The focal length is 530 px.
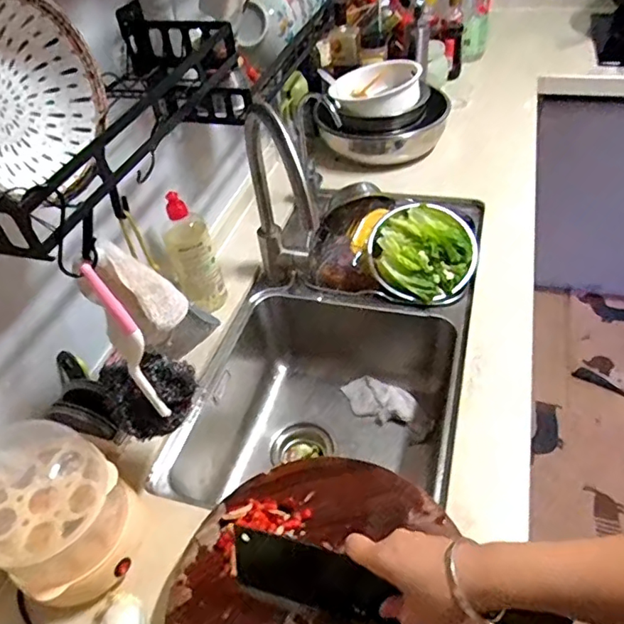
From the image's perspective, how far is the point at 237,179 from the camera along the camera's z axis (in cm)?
105.3

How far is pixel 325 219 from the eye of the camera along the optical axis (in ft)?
3.670

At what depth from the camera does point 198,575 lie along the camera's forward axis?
56.6 centimetres

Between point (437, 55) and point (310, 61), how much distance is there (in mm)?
405

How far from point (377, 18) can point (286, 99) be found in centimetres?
38.4

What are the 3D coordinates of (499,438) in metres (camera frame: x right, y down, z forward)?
(0.255, 0.171, 0.718)

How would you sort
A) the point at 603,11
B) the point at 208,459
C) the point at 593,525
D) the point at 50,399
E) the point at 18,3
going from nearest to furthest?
the point at 18,3 < the point at 50,399 < the point at 208,459 < the point at 593,525 < the point at 603,11

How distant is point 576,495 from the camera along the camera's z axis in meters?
1.418

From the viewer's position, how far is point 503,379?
772mm

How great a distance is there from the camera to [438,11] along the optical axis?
55.05 inches

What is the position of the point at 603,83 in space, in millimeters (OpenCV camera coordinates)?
(784, -615, 1427)

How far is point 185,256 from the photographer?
0.846 m

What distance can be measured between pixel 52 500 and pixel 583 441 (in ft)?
4.745

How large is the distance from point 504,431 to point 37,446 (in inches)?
22.51

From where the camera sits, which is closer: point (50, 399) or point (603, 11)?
point (50, 399)

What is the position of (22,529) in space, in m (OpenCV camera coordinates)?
(-0.298, 0.223, 0.545)

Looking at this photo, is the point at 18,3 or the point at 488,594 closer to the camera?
the point at 488,594

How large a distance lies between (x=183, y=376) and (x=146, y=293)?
0.102 m

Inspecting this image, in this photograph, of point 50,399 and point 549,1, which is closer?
point 50,399

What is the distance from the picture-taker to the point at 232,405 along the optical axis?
98.0 centimetres

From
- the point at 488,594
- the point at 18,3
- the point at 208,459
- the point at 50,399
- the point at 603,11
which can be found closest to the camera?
the point at 488,594

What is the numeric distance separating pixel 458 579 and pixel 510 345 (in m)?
0.460

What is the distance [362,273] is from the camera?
1022mm
